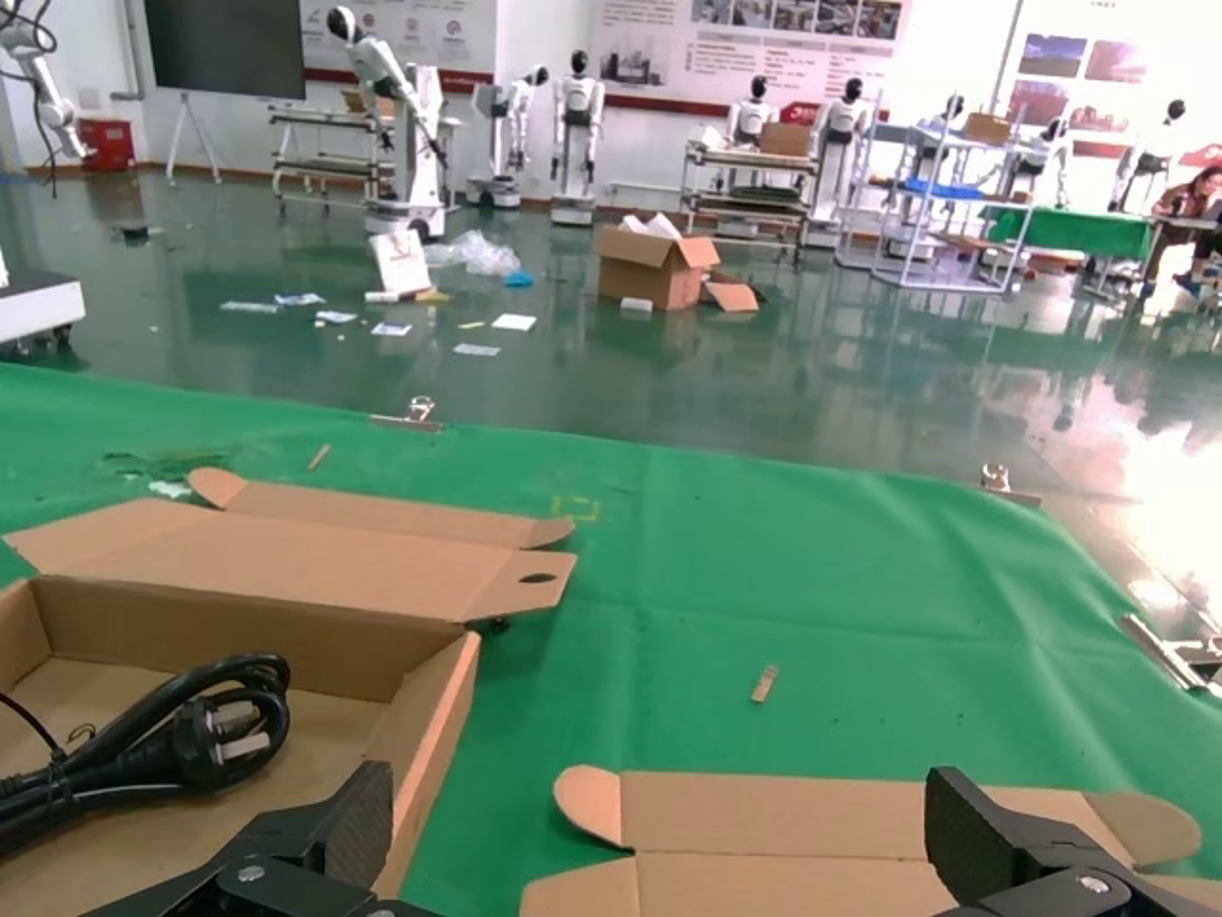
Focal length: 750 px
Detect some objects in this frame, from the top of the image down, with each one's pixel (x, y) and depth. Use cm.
1. black display screen: [220, 46]; 541.9 cm
2. white humanoid robot: [579, 98]; 553.7 cm
3. white humanoid robot: [505, 107]; 567.4 cm
4. white humanoid robot: [747, 119]; 551.2 cm
5. white humanoid robot: [841, 125]; 530.5 cm
6. brown cardboard box: [980, 127]; 499.1 cm
7. brown cardboard box: [779, 140]; 547.4 cm
8. red box: [111, 144]; 554.6 cm
9. white humanoid robot: [1156, 148]; 495.5 cm
10. white humanoid robot: [927, 165]; 523.7 cm
11. white humanoid robot: [1024, 172]; 508.4 cm
12. white humanoid robot: [413, 201]; 519.2 cm
13. clear plastic bag: [472, 249]; 482.4 cm
14. brown cardboard box: [663, 272]; 409.0 cm
15. white humanoid robot: [33, 304]; 253.8 cm
16. open cardboard box: [369, 602]; 40.4 cm
17. black power cable: [209, 728]; 32.5 cm
18. brown cardboard box: [703, 845]; 33.8 cm

